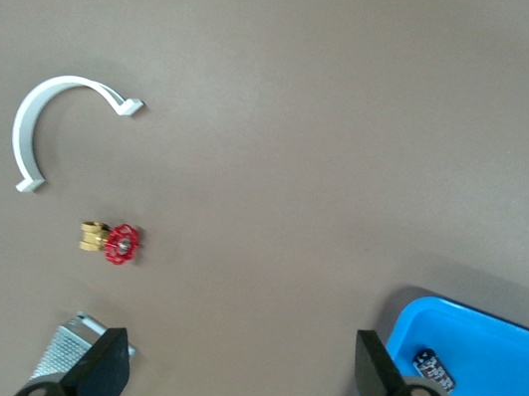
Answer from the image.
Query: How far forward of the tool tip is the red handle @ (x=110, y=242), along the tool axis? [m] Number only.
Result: 0.300
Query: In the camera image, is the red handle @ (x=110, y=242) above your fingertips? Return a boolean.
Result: true
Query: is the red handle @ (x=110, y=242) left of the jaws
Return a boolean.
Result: true
